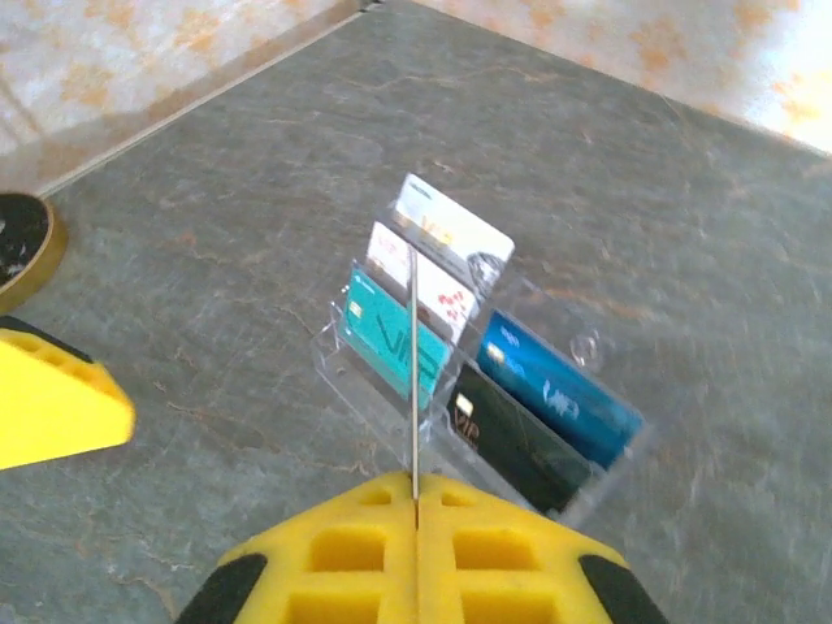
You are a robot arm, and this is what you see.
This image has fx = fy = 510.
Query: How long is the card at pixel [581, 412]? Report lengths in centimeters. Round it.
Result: 9cm
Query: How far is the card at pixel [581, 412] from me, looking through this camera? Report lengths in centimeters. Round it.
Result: 25cm
